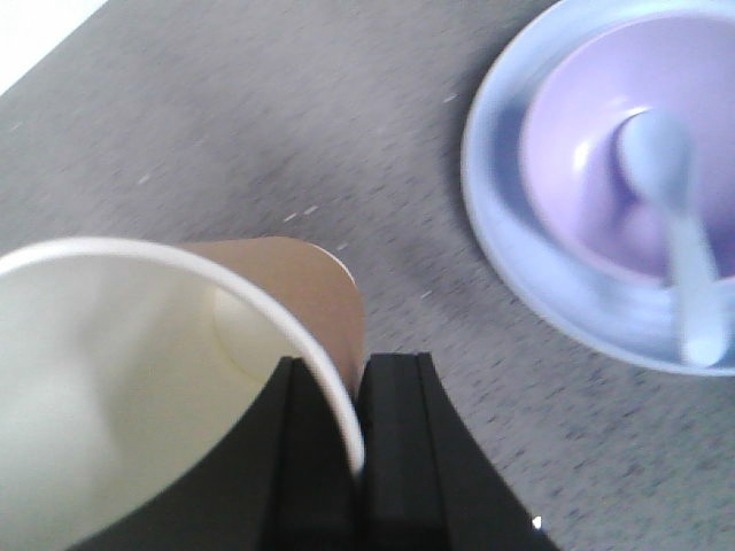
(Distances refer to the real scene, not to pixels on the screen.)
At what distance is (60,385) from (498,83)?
27.5 cm

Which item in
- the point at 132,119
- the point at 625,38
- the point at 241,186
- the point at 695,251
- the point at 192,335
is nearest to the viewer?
the point at 192,335

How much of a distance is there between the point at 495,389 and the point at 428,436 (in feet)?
0.771

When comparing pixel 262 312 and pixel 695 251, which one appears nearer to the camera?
pixel 262 312

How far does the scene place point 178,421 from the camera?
0.167m

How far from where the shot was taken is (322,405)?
0.301ft

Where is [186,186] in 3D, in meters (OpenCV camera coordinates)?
(-0.113, -0.046, 0.391)

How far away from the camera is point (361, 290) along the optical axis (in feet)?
1.110

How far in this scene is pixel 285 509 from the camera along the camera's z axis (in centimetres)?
7.1

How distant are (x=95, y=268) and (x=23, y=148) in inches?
14.66

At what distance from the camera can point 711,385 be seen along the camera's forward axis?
283mm

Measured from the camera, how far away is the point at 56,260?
0.103m

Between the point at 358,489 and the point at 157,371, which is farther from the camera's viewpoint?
the point at 157,371

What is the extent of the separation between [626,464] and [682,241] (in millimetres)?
114

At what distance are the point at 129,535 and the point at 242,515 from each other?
0.012 meters

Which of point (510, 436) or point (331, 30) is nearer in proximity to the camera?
point (510, 436)

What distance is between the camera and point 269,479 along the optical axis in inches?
2.79

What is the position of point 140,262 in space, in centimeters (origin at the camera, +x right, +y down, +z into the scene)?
(-5.3, 0.2, 14.3)

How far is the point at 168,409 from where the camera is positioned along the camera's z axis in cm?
16.7

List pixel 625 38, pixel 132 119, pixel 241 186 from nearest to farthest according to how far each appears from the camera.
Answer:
pixel 625 38 < pixel 241 186 < pixel 132 119

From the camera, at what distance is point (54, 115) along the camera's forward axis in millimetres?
438

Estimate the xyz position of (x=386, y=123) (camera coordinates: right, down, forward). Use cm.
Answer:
(2.2, -8.3, 36.3)
